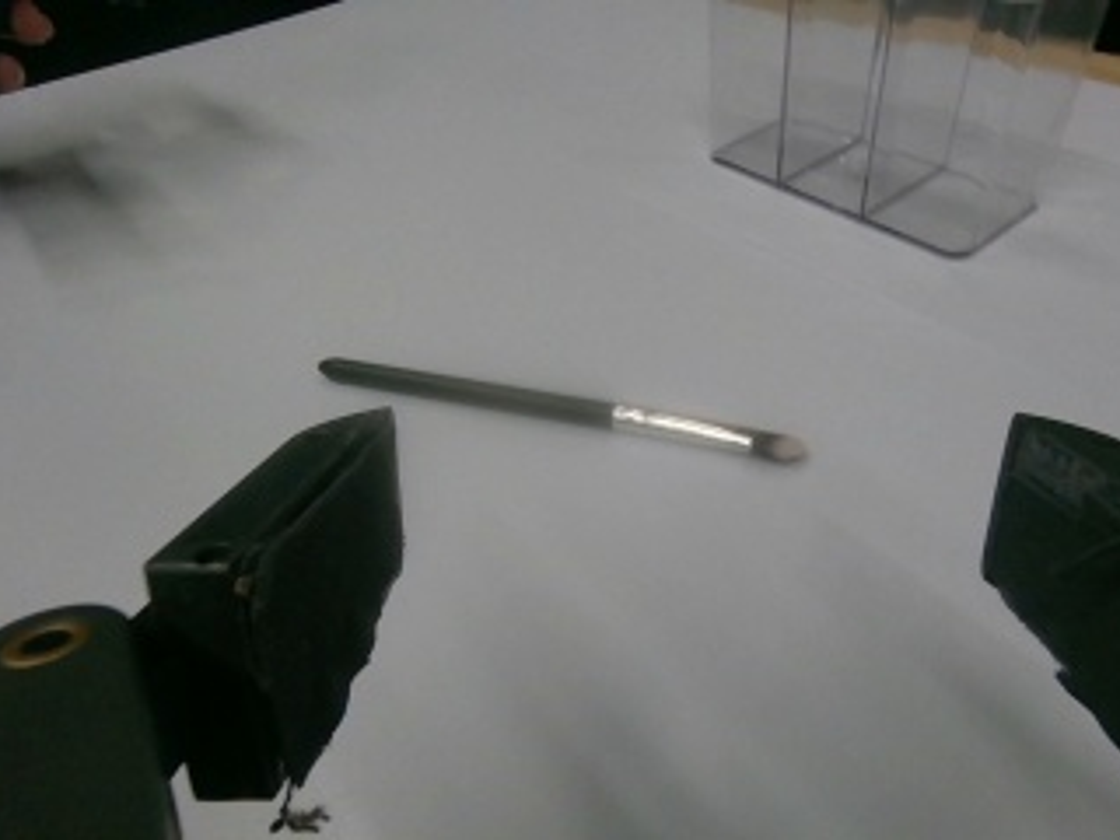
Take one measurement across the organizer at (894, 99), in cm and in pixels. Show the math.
Physical size ≈ 13.2 cm
Edges: (712, 127), (1062, 127)
Apparent size = 1062 - 712 = 350 px
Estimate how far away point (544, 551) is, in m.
0.193
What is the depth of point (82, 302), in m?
0.297
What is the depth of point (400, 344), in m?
0.259
